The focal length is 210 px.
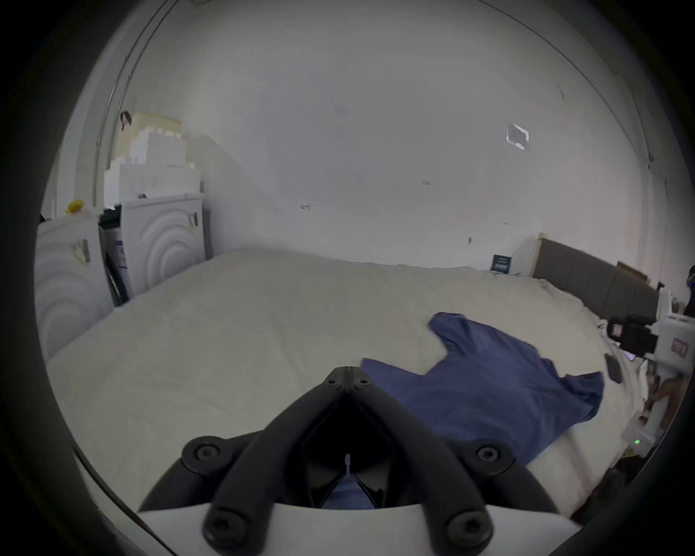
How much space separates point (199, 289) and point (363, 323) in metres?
0.53

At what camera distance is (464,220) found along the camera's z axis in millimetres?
1056

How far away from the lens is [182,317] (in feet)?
1.35

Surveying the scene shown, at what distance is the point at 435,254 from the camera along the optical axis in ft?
3.70

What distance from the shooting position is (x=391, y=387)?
0.31m

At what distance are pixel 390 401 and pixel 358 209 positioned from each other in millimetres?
1061

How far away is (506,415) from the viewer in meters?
0.24

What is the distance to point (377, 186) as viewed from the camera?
39.56 inches

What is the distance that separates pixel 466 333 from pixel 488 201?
995 millimetres

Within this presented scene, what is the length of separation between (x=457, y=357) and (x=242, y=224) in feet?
3.95

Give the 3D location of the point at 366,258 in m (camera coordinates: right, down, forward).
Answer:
(0.104, -0.111, 1.143)

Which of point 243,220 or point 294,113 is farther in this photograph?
point 243,220

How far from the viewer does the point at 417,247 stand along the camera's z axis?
111.6 centimetres

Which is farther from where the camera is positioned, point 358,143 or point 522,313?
point 358,143

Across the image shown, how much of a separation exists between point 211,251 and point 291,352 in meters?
1.12

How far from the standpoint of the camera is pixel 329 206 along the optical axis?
104.7 centimetres

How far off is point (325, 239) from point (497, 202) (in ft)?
3.59

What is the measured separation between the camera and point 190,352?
32.2 centimetres

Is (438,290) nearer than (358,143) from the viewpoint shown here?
Yes

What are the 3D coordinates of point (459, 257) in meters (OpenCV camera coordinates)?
(0.679, -0.130, 1.134)

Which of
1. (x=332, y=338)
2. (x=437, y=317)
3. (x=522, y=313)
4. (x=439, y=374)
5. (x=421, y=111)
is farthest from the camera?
(x=421, y=111)

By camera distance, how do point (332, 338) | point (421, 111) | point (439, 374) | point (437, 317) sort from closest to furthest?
point (439, 374) < point (332, 338) < point (437, 317) < point (421, 111)

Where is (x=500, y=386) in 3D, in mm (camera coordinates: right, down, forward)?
(307, 218, 303)
